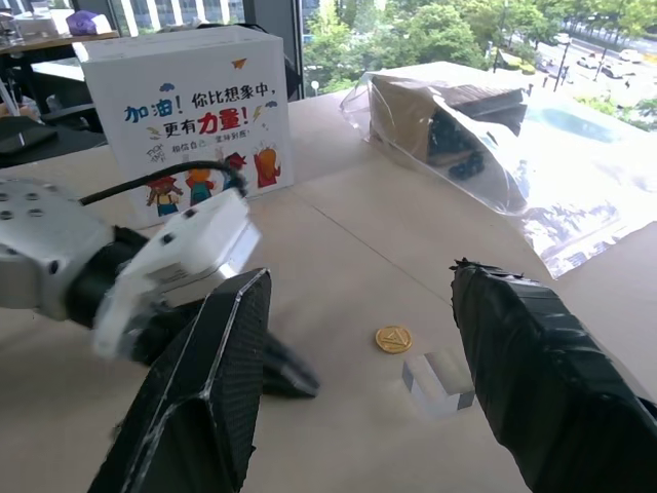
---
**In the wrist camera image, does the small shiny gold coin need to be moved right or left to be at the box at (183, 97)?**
left

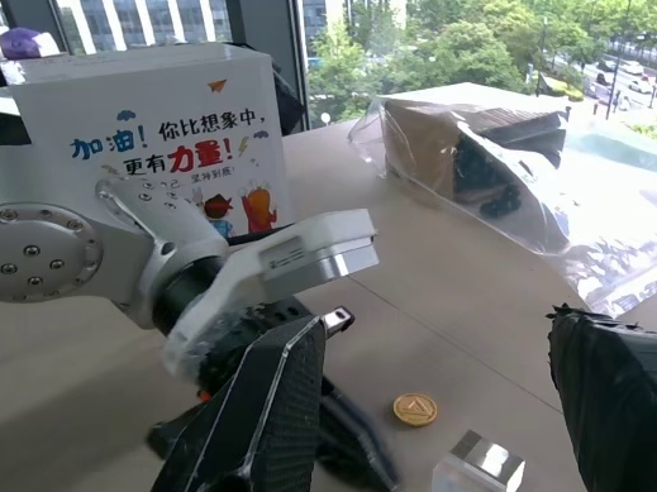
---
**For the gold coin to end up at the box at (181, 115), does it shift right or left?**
left

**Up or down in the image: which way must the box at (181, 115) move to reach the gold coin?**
down

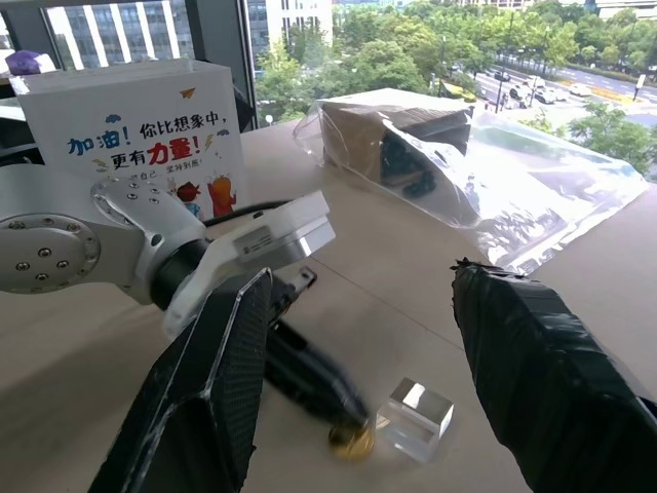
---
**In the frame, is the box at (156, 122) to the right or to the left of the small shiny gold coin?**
left

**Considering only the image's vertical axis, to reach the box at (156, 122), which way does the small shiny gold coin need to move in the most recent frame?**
up

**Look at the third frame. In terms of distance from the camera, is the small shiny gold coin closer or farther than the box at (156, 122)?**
closer

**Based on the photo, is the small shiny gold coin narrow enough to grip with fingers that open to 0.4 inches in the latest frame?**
no

